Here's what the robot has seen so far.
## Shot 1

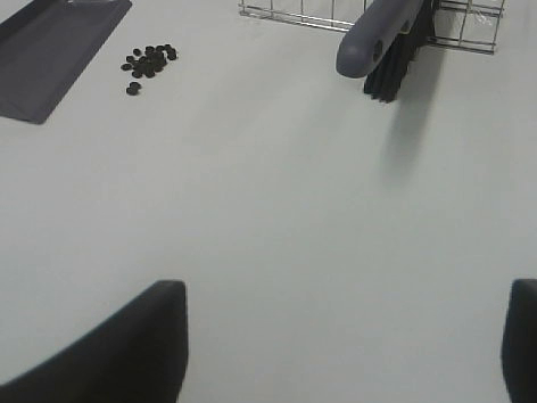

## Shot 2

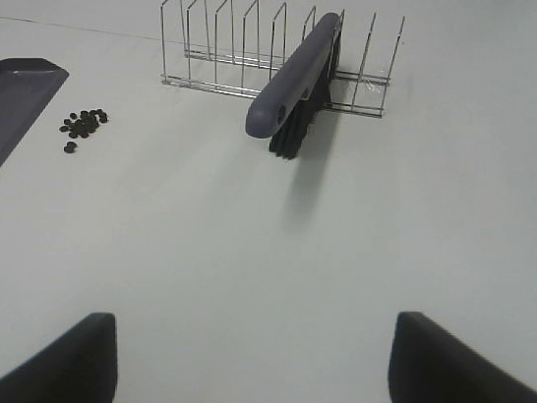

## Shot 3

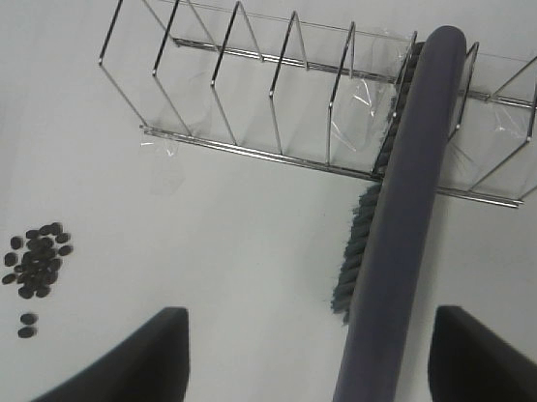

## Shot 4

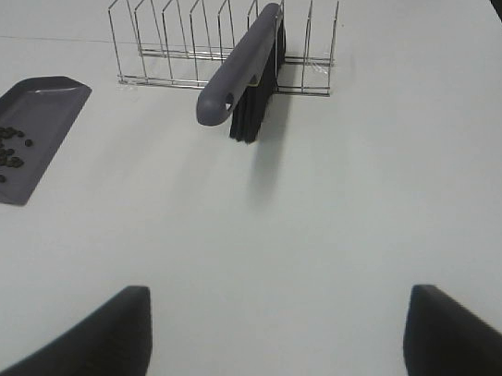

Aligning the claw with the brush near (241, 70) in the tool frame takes 2.9 centimetres to the left and 2.6 centimetres up.
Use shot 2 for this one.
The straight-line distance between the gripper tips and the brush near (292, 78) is 37.7 centimetres.
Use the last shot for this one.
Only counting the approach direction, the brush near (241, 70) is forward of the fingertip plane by 37.5 centimetres.
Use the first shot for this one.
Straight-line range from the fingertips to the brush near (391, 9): 37.8 centimetres.
